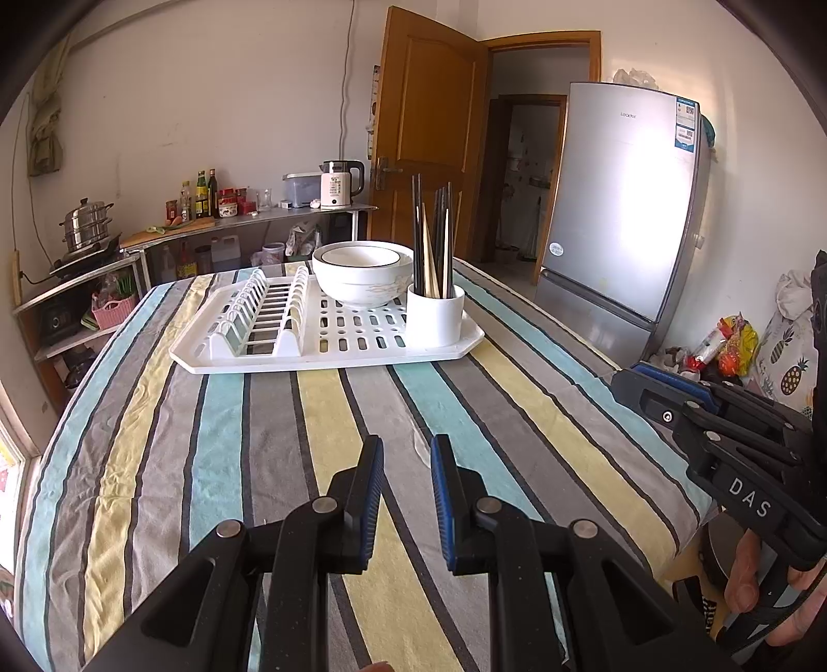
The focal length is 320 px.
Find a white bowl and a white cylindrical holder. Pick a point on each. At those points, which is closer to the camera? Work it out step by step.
White bowl: pixel (354, 285), depth ~ 40.5 cm
White cylindrical holder: pixel (434, 320), depth ~ 35.8 cm
Compare the depths: 35.8 < 40.5
Answer: white cylindrical holder
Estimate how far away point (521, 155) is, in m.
3.114
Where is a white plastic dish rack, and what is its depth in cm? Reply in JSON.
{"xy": [254, 325], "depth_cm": 39.7}
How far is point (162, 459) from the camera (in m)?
0.204
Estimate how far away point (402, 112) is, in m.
1.284
